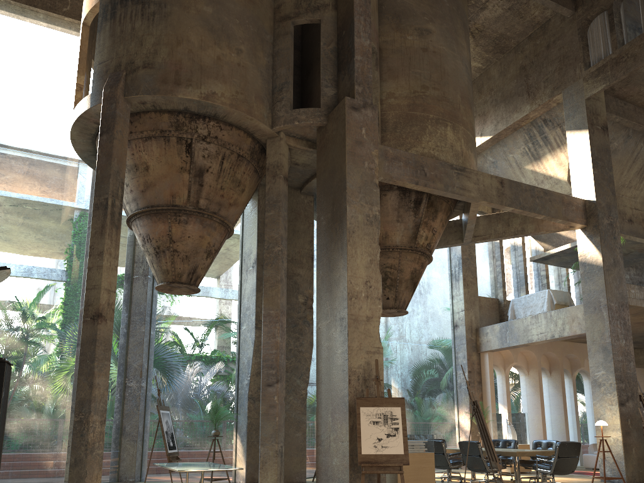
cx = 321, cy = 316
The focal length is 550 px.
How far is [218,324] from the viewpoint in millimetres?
53041

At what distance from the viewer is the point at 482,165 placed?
55.8 ft

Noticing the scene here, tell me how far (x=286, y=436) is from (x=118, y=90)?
720cm

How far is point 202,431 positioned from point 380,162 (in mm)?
35510

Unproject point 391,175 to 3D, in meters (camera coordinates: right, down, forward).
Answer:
(1.31, -2.65, 10.38)

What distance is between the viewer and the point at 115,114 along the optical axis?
8737 mm

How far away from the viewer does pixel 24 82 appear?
2481 cm

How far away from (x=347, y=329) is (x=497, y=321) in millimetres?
9910

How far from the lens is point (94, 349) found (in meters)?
7.98

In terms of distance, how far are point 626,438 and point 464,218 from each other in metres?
5.98

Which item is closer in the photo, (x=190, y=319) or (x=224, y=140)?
(x=224, y=140)

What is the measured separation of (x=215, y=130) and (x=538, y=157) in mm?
9989

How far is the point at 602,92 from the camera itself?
13.5m

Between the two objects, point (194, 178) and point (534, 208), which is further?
point (534, 208)

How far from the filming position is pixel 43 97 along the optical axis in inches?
995

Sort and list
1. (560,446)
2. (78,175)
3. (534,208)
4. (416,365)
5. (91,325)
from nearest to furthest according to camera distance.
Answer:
(91,325) → (560,446) → (534,208) → (78,175) → (416,365)

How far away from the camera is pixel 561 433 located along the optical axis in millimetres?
16917

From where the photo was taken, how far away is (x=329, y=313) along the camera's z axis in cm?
893

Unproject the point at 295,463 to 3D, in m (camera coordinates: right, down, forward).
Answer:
(-0.56, 3.11, 11.63)

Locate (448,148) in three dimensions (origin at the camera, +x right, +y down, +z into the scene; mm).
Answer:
(2577, -3437, 11297)

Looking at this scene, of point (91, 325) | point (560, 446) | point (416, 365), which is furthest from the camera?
point (416, 365)

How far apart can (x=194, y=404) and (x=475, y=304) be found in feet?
103

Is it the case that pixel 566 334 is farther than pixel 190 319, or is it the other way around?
pixel 190 319
